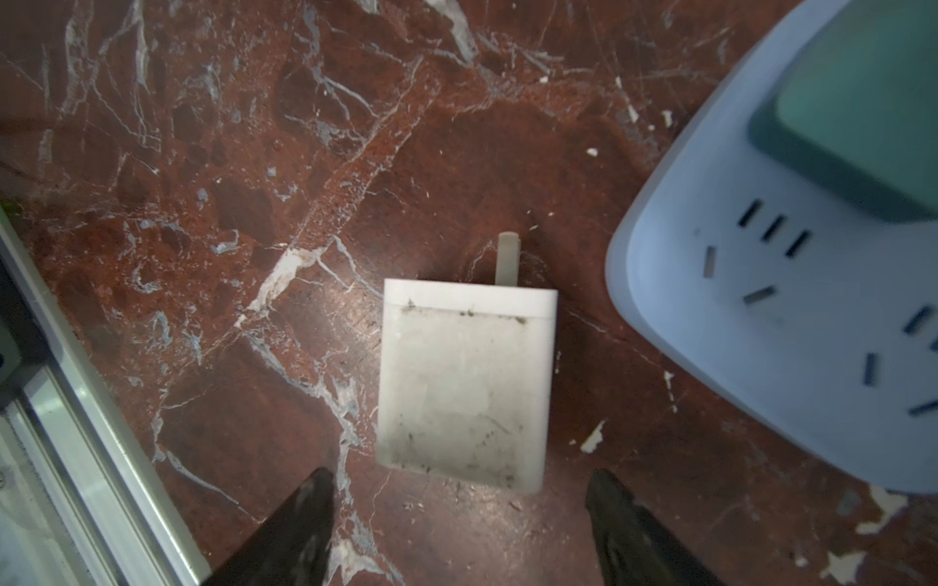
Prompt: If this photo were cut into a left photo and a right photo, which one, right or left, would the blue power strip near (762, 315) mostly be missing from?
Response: left

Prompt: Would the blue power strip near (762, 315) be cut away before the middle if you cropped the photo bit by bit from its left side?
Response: no

